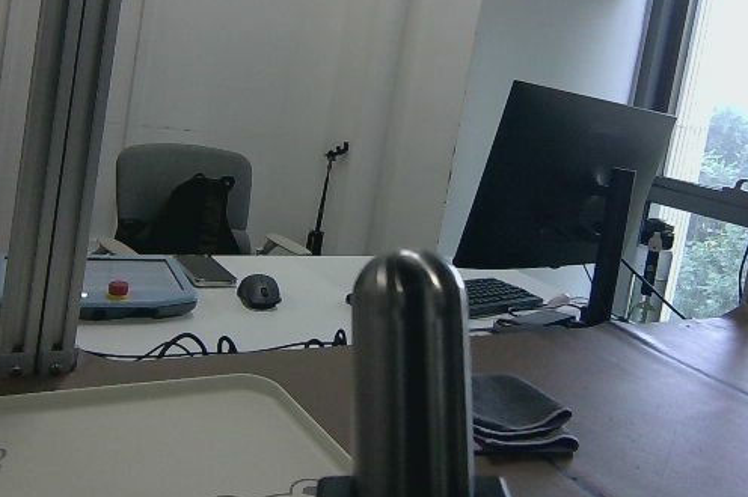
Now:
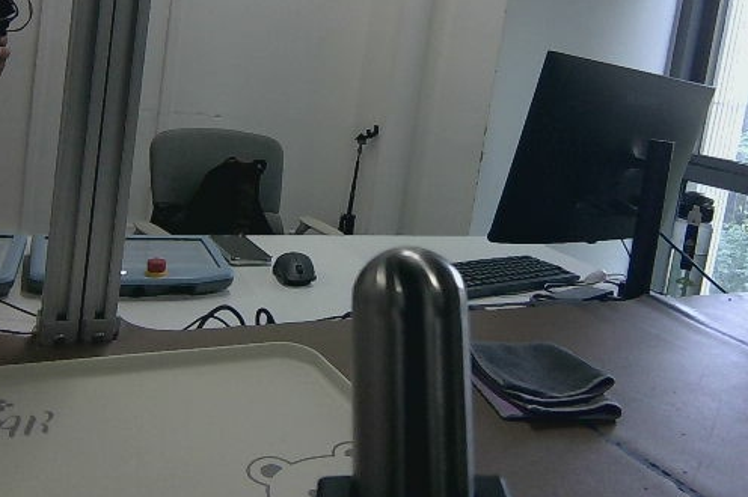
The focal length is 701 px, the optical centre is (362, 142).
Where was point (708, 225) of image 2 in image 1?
[668, 251]
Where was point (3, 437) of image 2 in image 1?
out of view
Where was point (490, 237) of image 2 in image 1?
[455, 262]
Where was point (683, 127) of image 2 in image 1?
[645, 154]
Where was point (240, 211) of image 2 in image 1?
[207, 228]
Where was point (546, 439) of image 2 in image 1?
[504, 473]
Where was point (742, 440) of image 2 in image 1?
[695, 473]
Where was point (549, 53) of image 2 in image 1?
[515, 82]
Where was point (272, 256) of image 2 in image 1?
[237, 278]
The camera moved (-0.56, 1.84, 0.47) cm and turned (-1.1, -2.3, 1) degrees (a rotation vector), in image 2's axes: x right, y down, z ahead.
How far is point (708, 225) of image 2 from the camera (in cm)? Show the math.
Same point in image 1: (668, 251)
Lens distortion: small
With the camera's turn undone = (668, 251) rotated by (1.1, 2.3, -1) degrees = (703, 233)
Parallax in y = 233 - 225 = 8 px, too small to triangulate
Depth: about 134.7 cm
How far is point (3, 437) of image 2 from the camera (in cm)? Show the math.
Same point in image 1: out of view, so can't triangulate
Depth: about 47.4 cm
